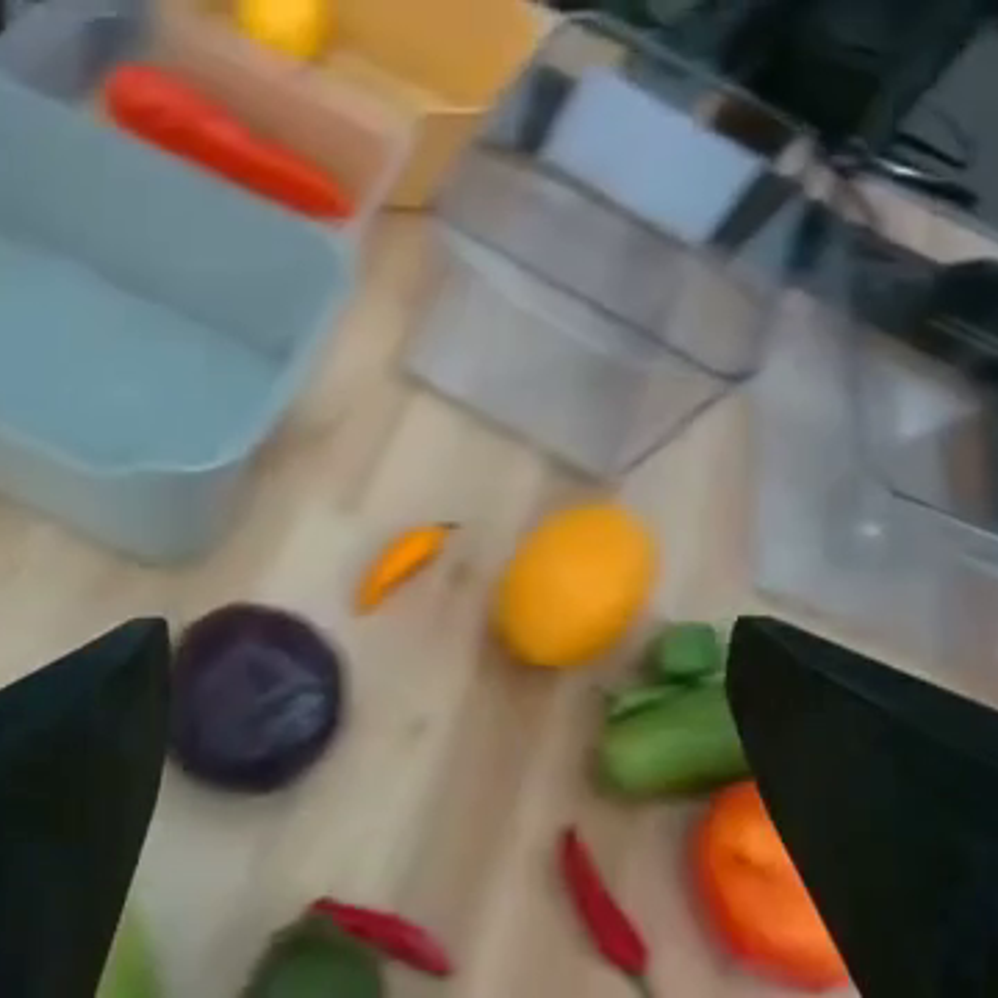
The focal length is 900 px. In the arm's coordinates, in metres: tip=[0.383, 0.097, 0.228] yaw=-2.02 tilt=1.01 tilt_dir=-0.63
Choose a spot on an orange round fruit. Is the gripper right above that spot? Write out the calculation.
Orange round fruit: at (572, 594)
Where the gripper would land: (207, 973)
Offset right in the image ≈ 0.119 m
Offset up in the image ≈ 0.128 m
Image right, in the arm's axes = (cos(yaw), sin(yaw)) = (cos(-2.02), sin(-2.02)) = (-0.434, -0.901)
Image up, in the arm's axes = (-sin(yaw), cos(yaw)) = (0.901, -0.434)
Move = offset right × image right + offset up × image up = 0.119 × (-0.434, -0.901) + 0.128 × (0.901, -0.434) = (0.064, -0.163) m
New position = tip + move = (0.383, 0.097) + (0.064, -0.163) = (0.447, -0.066) m
Length of the move = √(0.064² + (-0.163)²) = 0.175 m
Lined up (within 0.02 m)? 0.175 ≥ 0.02, so no
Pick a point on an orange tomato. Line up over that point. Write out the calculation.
Orange tomato: at (758, 902)
Where the gripper would land: (207, 973)
Offset right in the image ≈ 0.178 m
Offset up in the image ≈ 0.022 m
Image right, in the arm's axes = (cos(yaw), sin(yaw)) = (cos(-2.02), sin(-2.02)) = (-0.434, -0.901)
Image up, in the arm's axes = (-sin(yaw), cos(yaw)) = (0.901, -0.434)
Move = offset right × image right + offset up × image up = 0.178 × (-0.434, -0.901) + 0.022 × (0.901, -0.434) = (-0.057, -0.170) m
New position = tip + move = (0.383, 0.097) + (-0.057, -0.170) = (0.326, -0.073) m
Length of the move = √((-0.057)² + (-0.170)²) = 0.179 m
Lined up already (within 0.02 m)? 0.179 ≥ 0.02, so no
